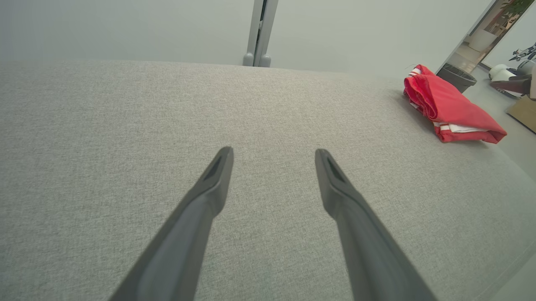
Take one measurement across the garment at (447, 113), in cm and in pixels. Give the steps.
Real size ≈ 20.0 cm
Edge pixels: (404, 79), (481, 140)
Size in the image = √((481 - 404)² + (140 - 79)²) = 98 px
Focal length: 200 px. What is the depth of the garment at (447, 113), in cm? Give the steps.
Depth = focal length · real size / size in the image = 200 · 20.0 / 98 = 40.8 cm
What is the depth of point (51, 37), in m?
0.542
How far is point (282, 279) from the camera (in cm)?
17.5
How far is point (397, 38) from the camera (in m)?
0.893
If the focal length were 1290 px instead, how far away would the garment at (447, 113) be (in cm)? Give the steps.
Depth = focal length · real size / size in the image = 1290 · 20.0 / 98 = 263.3 cm
